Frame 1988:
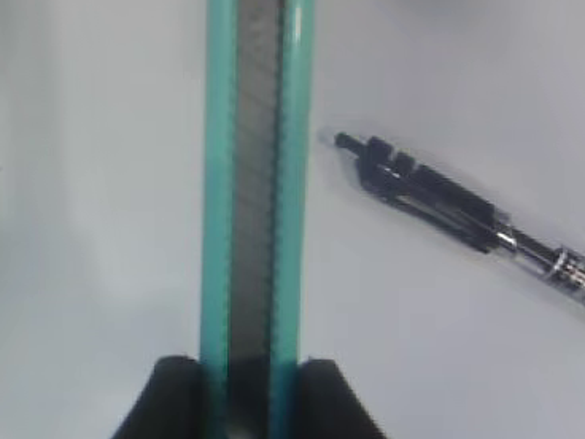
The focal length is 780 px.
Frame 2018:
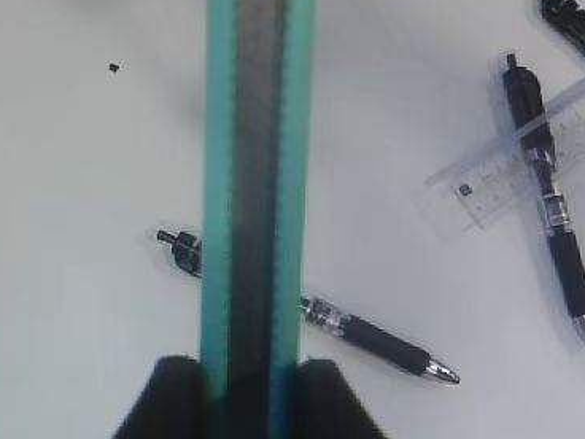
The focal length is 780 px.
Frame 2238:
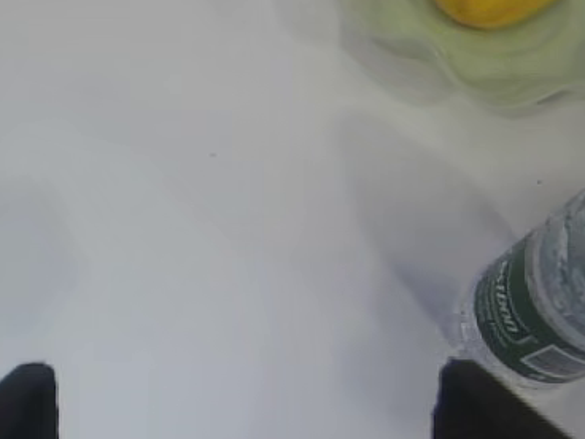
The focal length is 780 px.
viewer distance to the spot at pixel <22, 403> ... 100 mm
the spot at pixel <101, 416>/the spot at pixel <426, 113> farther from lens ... The spot at pixel <426, 113>
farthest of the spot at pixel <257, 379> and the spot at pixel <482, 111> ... The spot at pixel <482, 111>
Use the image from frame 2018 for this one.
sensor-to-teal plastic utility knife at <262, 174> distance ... 106 mm
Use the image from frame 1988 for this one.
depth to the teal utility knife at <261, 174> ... 108 mm
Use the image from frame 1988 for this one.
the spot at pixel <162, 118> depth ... 244 mm
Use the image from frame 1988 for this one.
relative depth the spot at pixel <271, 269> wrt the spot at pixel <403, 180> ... -128 mm
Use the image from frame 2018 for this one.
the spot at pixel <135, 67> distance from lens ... 370 mm
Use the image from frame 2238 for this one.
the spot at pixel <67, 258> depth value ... 365 mm
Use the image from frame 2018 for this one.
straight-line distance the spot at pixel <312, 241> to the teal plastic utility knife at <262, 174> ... 255 mm
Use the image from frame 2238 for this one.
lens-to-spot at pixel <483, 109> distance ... 420 mm
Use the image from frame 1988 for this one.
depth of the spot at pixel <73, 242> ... 240 mm
